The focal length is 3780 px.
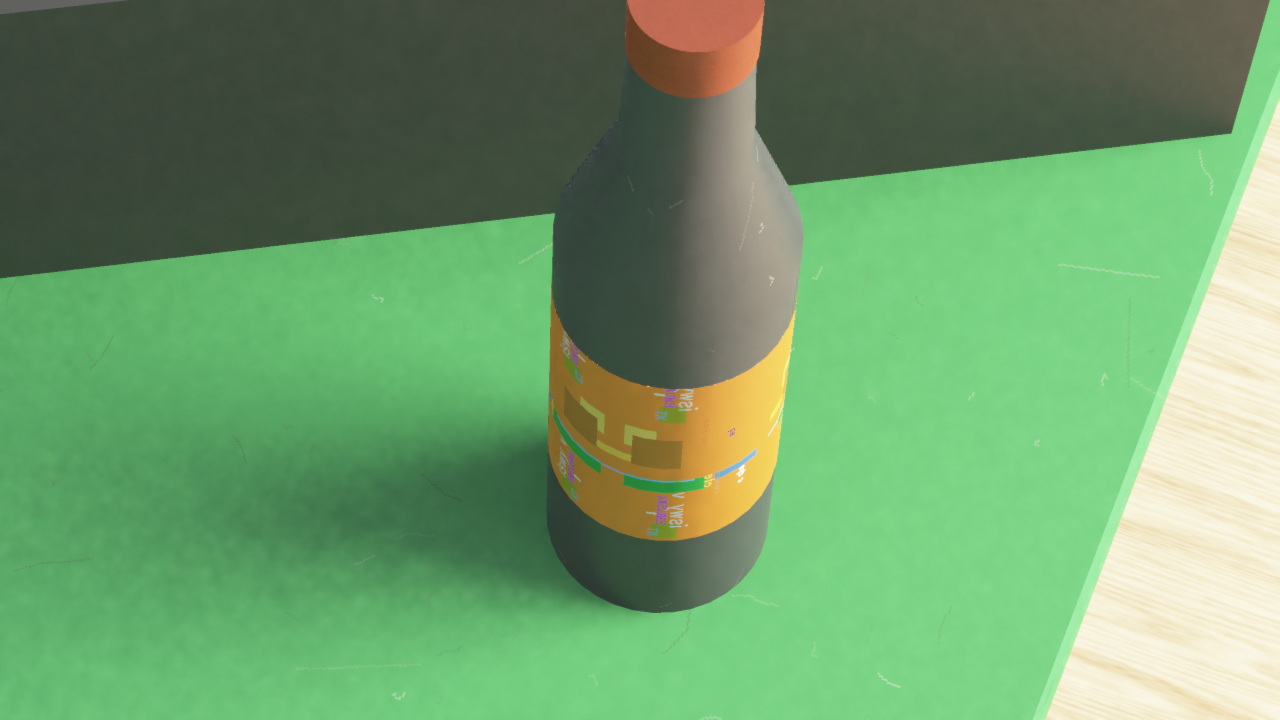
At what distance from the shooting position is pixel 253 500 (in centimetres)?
101.8

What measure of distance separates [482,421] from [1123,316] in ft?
0.598

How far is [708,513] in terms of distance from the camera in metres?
0.962

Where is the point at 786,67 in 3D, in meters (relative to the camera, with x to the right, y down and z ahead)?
(0.040, -0.079, 1.027)

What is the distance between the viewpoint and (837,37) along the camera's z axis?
40.13 inches

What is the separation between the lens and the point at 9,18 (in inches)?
37.55

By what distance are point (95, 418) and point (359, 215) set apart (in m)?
0.093

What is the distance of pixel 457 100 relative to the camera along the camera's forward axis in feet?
3.332

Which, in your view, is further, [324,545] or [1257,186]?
[1257,186]

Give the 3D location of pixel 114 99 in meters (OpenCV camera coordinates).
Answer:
(-0.138, -0.068, 0.990)

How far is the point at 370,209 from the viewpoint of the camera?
1053 millimetres

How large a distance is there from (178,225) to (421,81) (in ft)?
0.288

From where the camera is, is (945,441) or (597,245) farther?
(945,441)

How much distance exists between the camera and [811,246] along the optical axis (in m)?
1.067

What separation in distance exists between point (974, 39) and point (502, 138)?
132 millimetres

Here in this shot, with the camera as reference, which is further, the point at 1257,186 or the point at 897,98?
the point at 1257,186

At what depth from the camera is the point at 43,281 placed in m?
1.052
